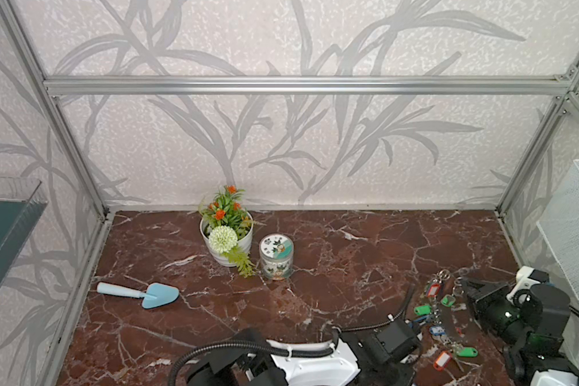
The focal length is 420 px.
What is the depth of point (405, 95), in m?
1.022
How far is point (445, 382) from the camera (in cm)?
91.4
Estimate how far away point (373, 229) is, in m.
1.199
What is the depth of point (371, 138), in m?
1.116
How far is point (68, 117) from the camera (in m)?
1.041
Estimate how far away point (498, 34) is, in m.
0.916
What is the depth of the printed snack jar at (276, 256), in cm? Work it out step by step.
True size ≈ 11.3 cm
Edge pixels: (276, 233), (276, 279)
Apparent size = 279 - 233 = 46 px
Depth = focal length * true size / apparent size = 420 * 11.3 / 46 = 103.2 cm
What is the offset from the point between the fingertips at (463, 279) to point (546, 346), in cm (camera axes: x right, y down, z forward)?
4.5, 8.7, -20.2
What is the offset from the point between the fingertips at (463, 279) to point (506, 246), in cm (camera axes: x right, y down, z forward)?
24.9, -6.7, 30.6
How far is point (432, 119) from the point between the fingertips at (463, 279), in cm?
44.4
